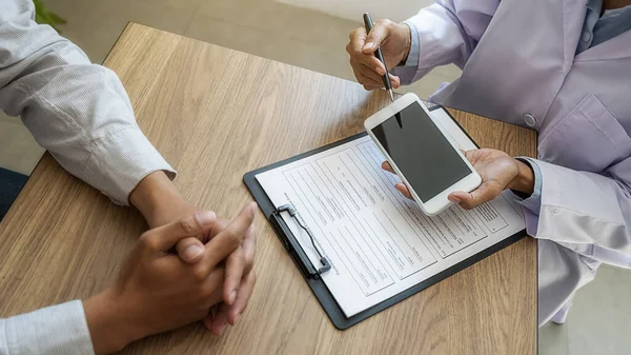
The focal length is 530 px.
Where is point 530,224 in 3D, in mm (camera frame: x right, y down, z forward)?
(305, 67, 750)

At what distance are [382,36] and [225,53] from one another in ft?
0.85

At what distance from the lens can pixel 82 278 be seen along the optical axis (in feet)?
2.03

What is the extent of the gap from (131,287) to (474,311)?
0.41 m

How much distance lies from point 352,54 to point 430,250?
355 millimetres

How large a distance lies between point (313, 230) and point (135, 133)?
267 millimetres

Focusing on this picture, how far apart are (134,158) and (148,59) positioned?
0.22 metres

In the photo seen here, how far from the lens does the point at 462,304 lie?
667mm

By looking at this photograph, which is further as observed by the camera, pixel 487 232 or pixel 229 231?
pixel 487 232

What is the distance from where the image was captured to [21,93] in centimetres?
69

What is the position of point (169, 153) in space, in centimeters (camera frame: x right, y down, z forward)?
(-20, -3, 73)

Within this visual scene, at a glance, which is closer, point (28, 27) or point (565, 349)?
point (28, 27)

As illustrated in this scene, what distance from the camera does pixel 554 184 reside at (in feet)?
2.54

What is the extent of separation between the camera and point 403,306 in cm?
66

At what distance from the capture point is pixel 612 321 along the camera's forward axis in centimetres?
148

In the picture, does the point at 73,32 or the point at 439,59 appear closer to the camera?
the point at 439,59

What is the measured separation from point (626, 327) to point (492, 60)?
974 millimetres

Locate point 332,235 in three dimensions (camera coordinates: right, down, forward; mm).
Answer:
(23, 76, 689)

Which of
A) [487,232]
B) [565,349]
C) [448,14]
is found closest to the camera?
[487,232]

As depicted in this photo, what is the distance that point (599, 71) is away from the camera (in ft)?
2.80

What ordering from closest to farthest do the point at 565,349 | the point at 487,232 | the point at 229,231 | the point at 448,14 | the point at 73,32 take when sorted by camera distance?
the point at 229,231, the point at 487,232, the point at 448,14, the point at 565,349, the point at 73,32

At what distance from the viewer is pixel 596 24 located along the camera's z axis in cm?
87

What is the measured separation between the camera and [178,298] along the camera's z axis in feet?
1.90
